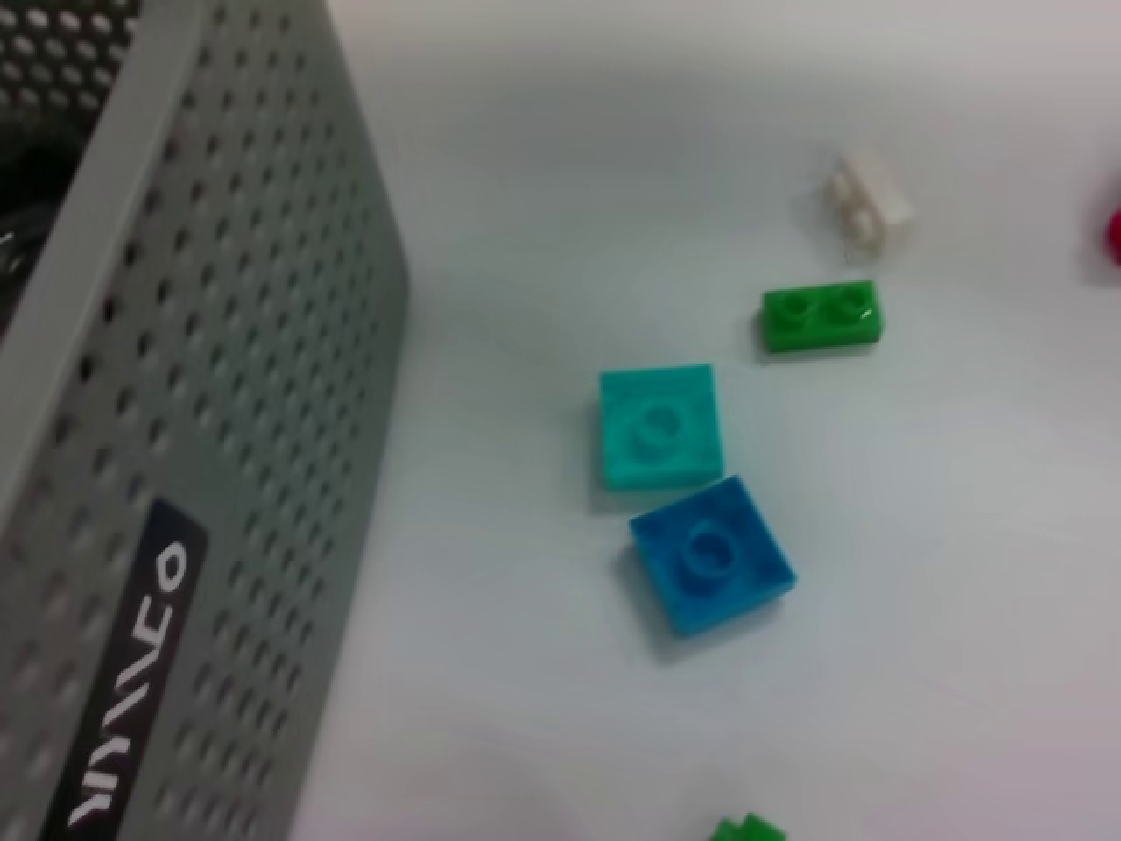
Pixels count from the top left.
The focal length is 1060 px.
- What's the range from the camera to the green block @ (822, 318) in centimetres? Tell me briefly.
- Approximately 30.0 centimetres.
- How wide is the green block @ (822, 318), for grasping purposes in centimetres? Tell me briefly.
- 1.8 centimetres, roughly.
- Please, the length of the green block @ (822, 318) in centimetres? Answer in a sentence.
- My estimate is 3.3 centimetres.
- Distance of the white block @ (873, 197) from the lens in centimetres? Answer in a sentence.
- Its depth is about 31.7 centimetres.
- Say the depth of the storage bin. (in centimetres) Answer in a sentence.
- It's roughly 18.5 centimetres from the lens.
